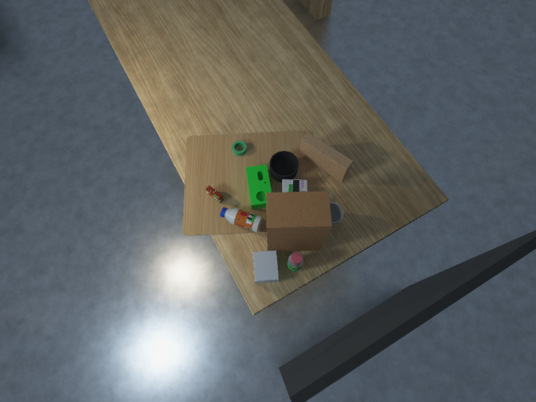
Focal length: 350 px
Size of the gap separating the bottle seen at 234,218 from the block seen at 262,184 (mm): 22 mm
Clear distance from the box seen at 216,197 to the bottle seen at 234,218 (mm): 27 mm
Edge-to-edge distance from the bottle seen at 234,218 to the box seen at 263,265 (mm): 62 mm
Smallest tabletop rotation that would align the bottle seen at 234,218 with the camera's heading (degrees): 69 deg
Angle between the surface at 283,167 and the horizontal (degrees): 0 deg
